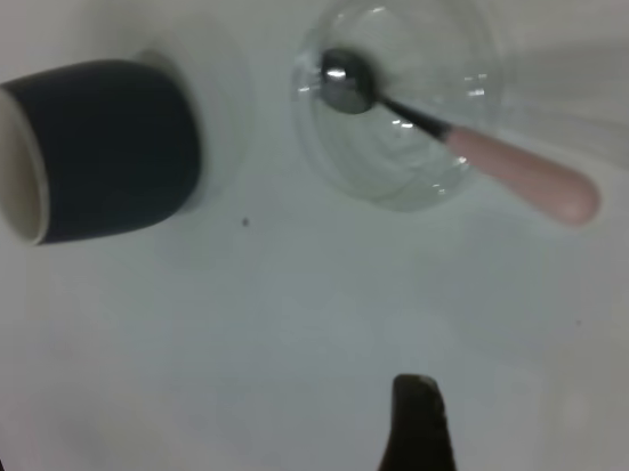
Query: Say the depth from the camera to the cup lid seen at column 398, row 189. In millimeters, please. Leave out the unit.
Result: 287
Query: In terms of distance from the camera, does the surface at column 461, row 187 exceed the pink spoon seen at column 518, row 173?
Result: Yes
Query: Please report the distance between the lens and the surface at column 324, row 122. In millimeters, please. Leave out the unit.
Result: 308
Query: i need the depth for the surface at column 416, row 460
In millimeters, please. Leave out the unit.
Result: 95
